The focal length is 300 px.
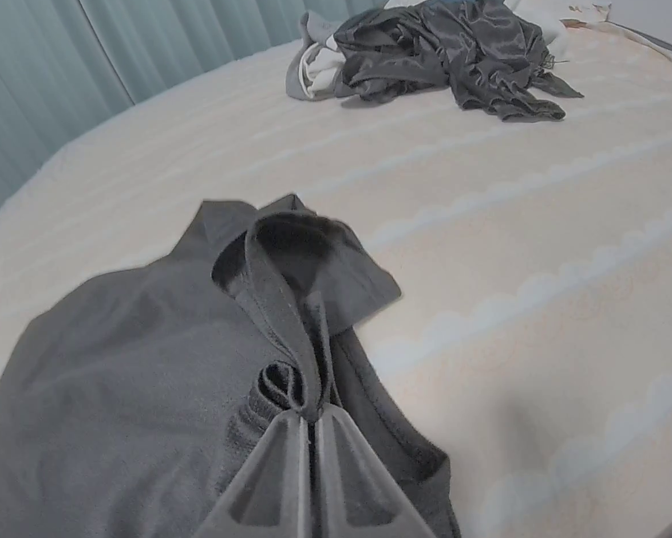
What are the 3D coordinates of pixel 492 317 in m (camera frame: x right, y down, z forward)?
(0.076, 0.023, 0.136)

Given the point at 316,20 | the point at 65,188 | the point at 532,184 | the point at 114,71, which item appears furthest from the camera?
the point at 114,71

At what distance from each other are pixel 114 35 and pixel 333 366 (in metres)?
1.76

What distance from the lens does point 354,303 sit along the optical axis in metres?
0.15

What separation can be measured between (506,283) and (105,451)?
22.1 cm

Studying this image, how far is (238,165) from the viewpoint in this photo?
297 mm

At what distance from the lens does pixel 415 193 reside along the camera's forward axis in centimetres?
20.6

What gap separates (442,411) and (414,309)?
5.1 centimetres

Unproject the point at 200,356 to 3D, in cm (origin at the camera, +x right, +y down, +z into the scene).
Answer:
(-6.8, 4.5, 13.7)

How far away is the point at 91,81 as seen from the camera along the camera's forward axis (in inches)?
41.14

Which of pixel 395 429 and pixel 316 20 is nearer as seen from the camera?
pixel 395 429

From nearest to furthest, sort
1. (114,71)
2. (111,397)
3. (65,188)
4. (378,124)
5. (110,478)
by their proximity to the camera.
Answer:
(110,478), (111,397), (378,124), (65,188), (114,71)

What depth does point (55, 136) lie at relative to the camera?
1164 millimetres

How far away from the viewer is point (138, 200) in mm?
311

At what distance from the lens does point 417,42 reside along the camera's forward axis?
0.32 metres

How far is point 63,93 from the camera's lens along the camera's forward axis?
102.7cm

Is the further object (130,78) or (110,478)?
(130,78)

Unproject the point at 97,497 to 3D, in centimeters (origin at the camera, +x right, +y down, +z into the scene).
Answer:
(-10.7, 10.9, 8.9)

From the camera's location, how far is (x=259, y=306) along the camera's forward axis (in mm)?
142

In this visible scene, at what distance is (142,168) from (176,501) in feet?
1.48

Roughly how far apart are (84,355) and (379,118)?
1.107 ft

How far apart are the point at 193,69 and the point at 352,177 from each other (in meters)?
1.49

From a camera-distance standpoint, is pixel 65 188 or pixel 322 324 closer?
pixel 322 324
